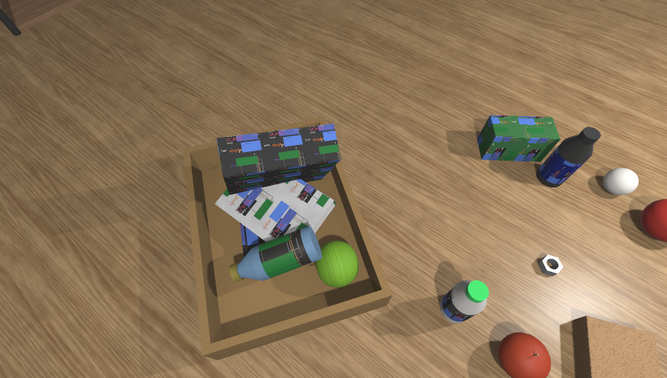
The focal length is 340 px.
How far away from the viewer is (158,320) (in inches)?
23.73

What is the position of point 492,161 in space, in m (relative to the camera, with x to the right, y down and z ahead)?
(0.359, -0.063, 0.774)

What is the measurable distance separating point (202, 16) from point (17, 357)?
961mm

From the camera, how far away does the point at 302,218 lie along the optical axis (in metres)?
0.624

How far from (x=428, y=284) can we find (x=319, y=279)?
0.200m

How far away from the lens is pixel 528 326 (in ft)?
1.947

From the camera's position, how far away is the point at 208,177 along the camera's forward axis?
0.752 metres

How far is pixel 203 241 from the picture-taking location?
62.3 cm

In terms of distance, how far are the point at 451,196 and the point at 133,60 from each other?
0.922 metres

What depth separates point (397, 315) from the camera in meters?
0.604

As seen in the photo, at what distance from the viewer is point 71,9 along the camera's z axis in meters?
1.086

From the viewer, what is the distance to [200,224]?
0.637 metres

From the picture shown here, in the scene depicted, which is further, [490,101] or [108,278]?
[490,101]

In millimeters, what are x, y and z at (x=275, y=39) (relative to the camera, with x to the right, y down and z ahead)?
(-169, -435, 1002)

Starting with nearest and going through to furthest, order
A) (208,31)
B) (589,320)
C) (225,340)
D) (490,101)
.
(225,340)
(589,320)
(490,101)
(208,31)

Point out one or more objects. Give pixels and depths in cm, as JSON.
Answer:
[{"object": "box", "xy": [517, 138], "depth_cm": 70.6}, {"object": "bottle", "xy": [278, 256], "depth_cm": 54.5}, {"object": "nut", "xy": [553, 262], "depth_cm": 64.4}]

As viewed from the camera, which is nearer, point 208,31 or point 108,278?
point 108,278

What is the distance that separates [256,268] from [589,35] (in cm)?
114.1
